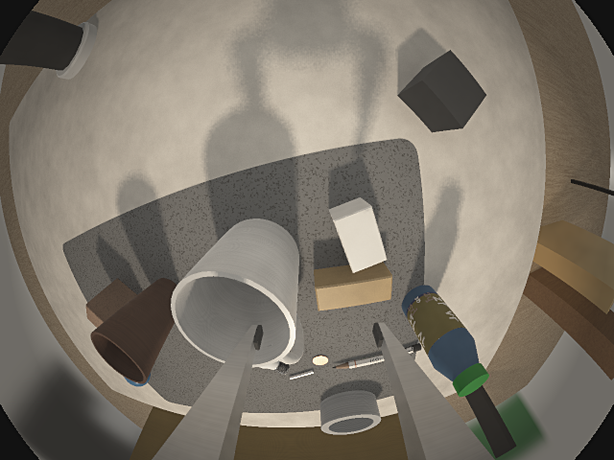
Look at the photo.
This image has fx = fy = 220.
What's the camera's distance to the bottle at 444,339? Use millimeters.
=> Approx. 145 mm
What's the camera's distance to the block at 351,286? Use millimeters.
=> Approx. 179 mm
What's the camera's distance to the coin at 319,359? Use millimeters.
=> Approx. 253 mm
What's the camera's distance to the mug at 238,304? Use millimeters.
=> Approx. 185 mm
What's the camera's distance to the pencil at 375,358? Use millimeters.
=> Approx. 248 mm
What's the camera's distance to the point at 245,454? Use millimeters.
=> Approx. 392 mm
